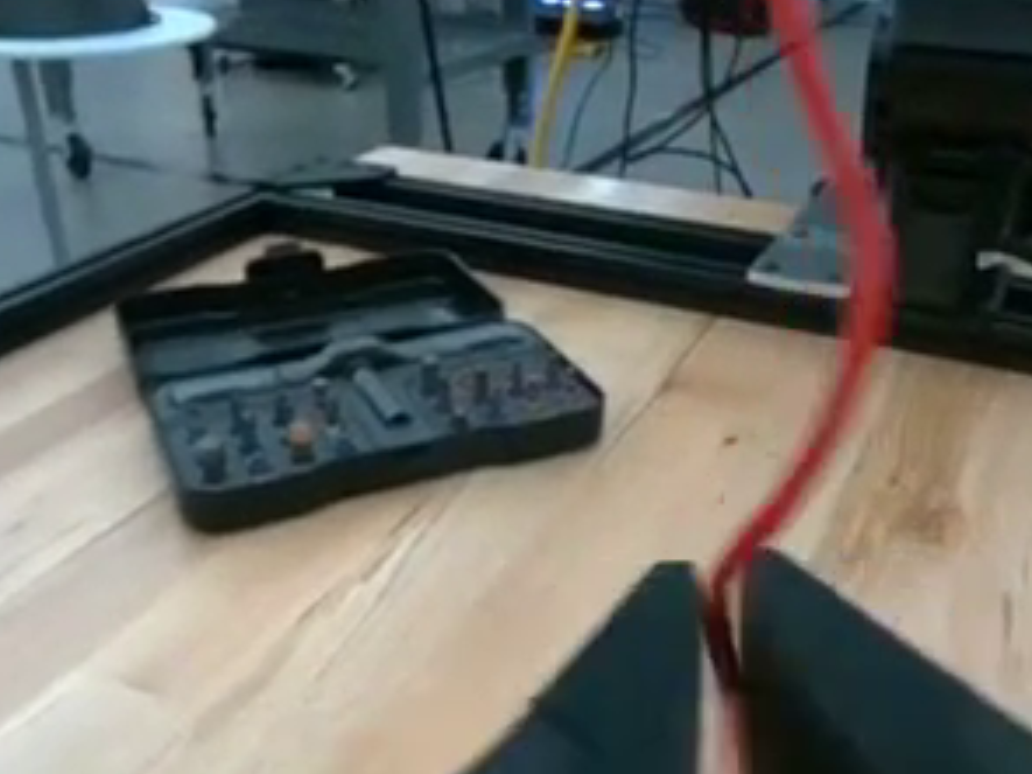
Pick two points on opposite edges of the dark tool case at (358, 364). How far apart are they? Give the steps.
Real size ≈ 15.2 cm
Edge pixels: (151, 413), (522, 326)
Size in pixels = √((522 - 151)² + (413 - 326)²) = 381 px
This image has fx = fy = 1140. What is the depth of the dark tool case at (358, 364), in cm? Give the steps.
Depth = focal length × real size / size in pixels = 1140 × 15.2 / 381 = 45.5 cm
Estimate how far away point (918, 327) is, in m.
0.516
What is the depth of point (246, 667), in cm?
32.2
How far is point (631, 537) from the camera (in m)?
0.385
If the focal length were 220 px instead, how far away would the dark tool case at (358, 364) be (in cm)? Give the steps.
Depth = focal length × real size / size in pixels = 220 × 15.2 / 381 = 8.8 cm
